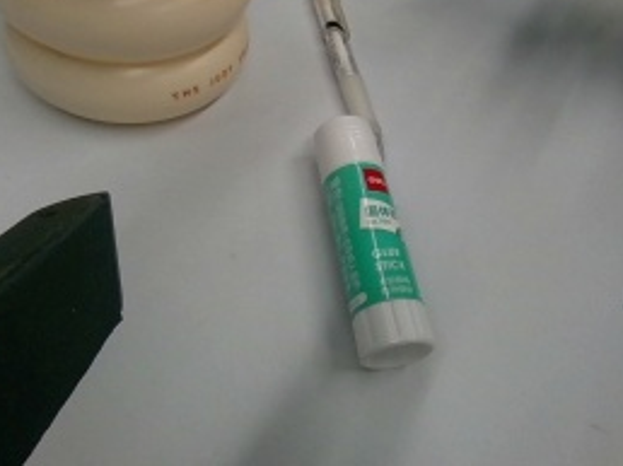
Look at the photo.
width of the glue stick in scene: 1.0 in
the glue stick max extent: 3.8 in
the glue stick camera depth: 6.8 in
